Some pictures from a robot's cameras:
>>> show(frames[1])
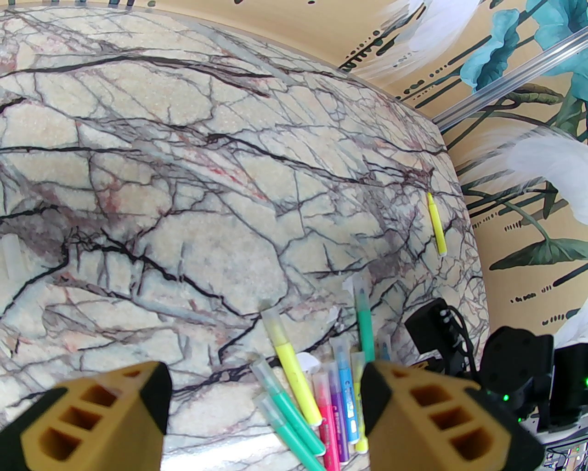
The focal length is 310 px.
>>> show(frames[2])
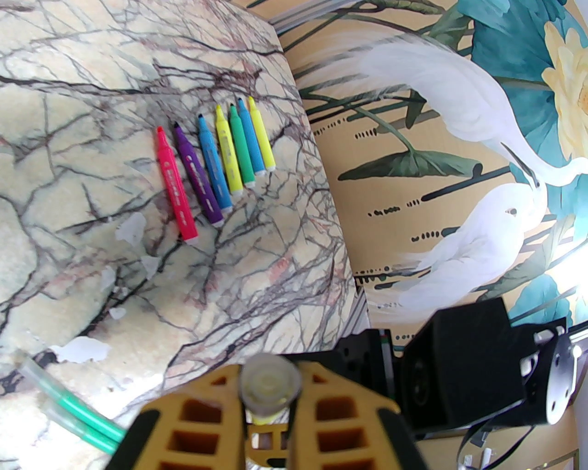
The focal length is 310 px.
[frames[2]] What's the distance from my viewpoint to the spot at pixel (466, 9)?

0.445m

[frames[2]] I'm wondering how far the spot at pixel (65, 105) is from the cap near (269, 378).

0.260m

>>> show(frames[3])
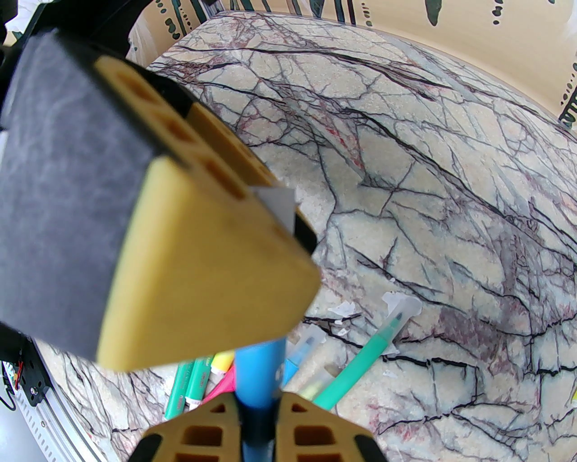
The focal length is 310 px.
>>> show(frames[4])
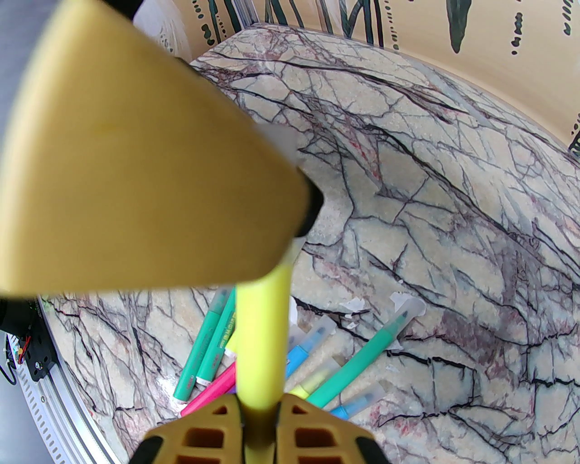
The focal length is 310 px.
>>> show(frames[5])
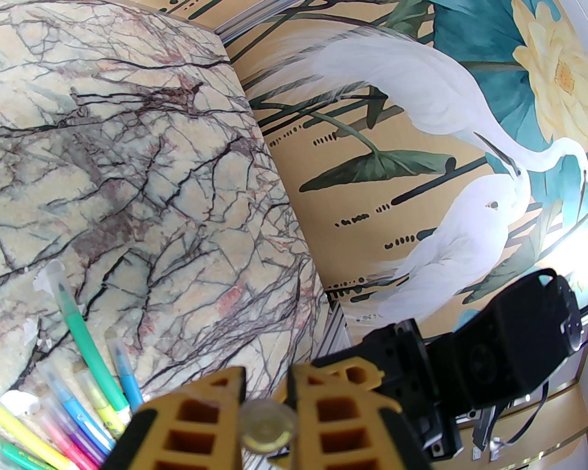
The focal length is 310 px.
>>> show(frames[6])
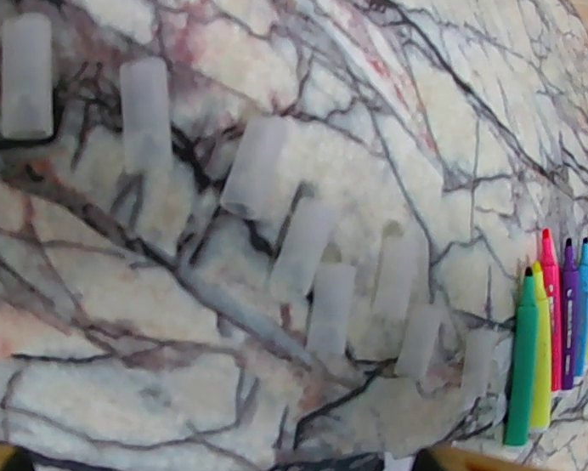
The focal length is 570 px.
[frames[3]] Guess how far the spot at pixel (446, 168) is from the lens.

0.260m

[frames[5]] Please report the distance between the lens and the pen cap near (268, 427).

0.059m

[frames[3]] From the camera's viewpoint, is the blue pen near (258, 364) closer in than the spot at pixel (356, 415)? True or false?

True

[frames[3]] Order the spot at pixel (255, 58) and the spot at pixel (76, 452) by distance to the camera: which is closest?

The spot at pixel (76, 452)

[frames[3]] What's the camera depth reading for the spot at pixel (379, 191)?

0.272m

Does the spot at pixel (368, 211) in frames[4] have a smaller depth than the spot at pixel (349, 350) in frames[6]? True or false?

False

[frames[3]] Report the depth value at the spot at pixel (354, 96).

0.330m

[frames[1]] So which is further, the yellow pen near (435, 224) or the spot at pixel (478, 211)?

The spot at pixel (478, 211)

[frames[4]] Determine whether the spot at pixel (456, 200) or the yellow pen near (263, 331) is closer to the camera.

The yellow pen near (263, 331)

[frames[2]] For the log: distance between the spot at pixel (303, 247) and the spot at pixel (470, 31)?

0.642m

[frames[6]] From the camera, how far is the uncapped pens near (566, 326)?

0.397m

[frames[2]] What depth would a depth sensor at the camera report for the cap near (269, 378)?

0.070m

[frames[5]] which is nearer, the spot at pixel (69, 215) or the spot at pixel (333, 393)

The spot at pixel (333, 393)

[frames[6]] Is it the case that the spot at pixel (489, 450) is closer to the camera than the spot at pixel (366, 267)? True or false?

False

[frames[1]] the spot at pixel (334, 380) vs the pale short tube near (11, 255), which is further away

The spot at pixel (334, 380)

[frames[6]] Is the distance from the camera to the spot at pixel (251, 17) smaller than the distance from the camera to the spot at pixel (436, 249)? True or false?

True

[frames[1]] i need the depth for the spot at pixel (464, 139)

0.701m

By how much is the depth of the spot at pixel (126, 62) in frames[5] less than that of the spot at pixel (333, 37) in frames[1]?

0.118m

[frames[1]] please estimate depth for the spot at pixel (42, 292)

0.177m

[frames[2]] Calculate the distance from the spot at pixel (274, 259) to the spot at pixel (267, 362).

0.362m

